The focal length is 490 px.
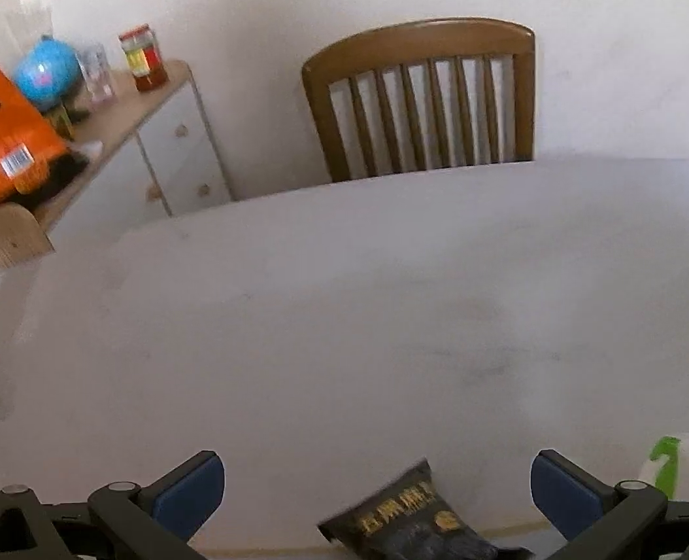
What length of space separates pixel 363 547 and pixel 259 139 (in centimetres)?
99.3

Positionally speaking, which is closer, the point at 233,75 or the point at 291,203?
the point at 291,203

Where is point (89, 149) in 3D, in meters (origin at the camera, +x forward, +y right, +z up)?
(0.595, -0.351, 0.188)

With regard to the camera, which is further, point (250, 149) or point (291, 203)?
point (250, 149)

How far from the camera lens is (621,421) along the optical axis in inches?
7.85

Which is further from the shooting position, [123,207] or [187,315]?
[123,207]

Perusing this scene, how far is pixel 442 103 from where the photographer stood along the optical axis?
93.2cm

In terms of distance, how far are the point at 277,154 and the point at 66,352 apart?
31.82 inches

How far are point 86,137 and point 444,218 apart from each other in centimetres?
67.3

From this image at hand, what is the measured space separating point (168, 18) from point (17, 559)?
1.047 m

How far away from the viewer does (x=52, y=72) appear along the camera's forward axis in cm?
79.4

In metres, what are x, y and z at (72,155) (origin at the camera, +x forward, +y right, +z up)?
(0.518, -0.329, 0.159)

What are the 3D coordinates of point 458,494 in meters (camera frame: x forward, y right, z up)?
(0.193, 0.049, -0.092)

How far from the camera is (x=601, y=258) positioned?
288 mm

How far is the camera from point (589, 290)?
0.884 ft

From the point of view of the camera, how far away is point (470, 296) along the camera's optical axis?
28.6 cm

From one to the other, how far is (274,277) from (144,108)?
612mm

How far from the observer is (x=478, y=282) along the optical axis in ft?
0.963

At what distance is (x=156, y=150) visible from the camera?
0.775 m

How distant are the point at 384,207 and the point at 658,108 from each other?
94.4 cm

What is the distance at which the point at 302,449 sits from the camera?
229 mm

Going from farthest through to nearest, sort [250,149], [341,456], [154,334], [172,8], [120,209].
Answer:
1. [250,149]
2. [172,8]
3. [120,209]
4. [154,334]
5. [341,456]

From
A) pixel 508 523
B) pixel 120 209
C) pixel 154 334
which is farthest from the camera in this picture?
pixel 120 209
